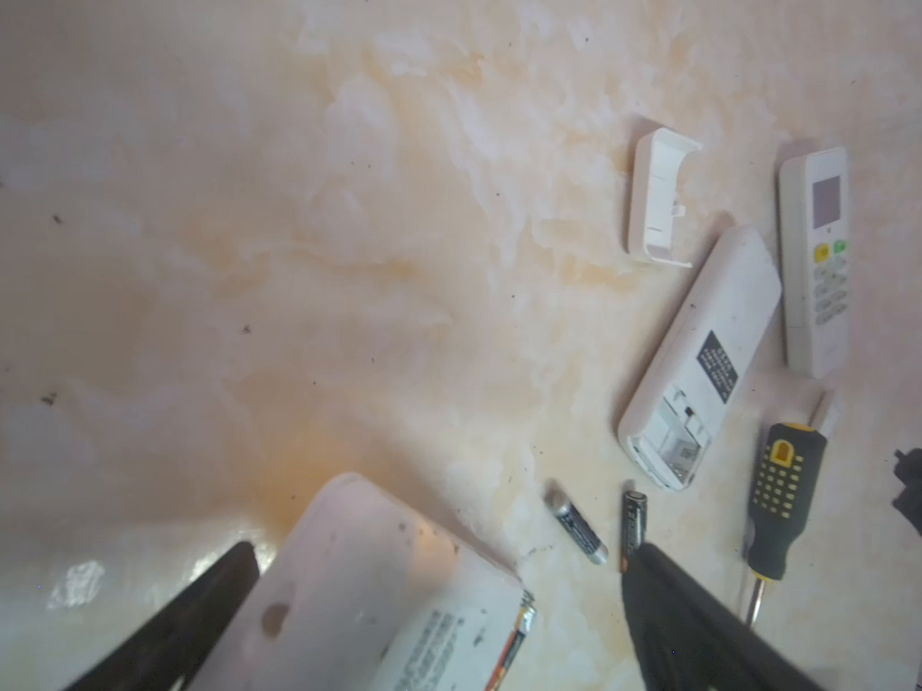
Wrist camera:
A stop to keep the white remote control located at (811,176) from being dragged toward the gripper should go on which side of the white remote control, left or right, in the camera's view?
[A] right
[B] left
Answer: B
For the white remote control to be deleted by the crop, which half of the frame should be trimmed off, right or left?
[A] left
[B] right
Answer: B
